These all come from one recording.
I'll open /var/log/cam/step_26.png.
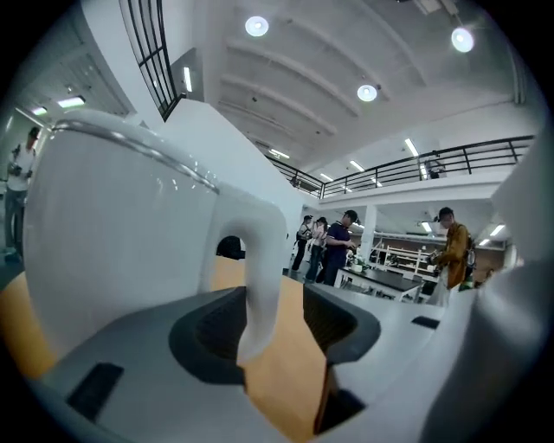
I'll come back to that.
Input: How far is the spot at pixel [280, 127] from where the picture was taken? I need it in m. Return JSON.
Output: {"result_m": 5.87}
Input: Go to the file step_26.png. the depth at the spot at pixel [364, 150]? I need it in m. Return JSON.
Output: {"result_m": 5.11}
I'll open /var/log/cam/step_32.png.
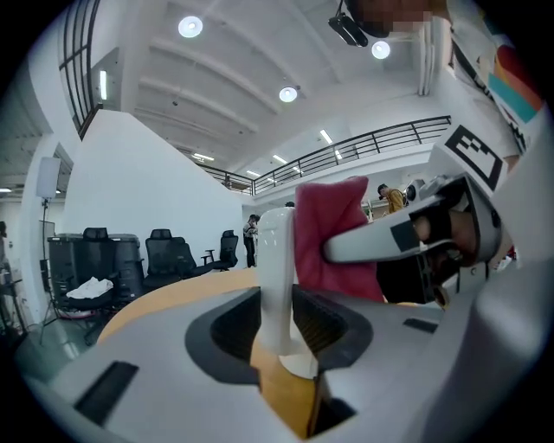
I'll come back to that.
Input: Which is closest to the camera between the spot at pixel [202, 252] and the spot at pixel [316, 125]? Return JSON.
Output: {"result": "spot at pixel [202, 252]"}
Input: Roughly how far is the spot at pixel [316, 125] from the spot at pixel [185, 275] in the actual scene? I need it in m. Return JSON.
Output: {"result_m": 6.49}
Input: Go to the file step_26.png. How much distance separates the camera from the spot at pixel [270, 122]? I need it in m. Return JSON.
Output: {"result_m": 5.67}
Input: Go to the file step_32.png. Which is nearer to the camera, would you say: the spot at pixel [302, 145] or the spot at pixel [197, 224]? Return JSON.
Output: {"result": "spot at pixel [197, 224]"}
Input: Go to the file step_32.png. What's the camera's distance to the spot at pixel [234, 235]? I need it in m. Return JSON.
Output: {"result_m": 2.93}
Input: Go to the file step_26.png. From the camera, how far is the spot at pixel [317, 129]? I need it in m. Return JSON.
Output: {"result_m": 5.60}
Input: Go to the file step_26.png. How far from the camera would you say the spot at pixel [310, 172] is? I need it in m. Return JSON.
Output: {"result_m": 8.15}
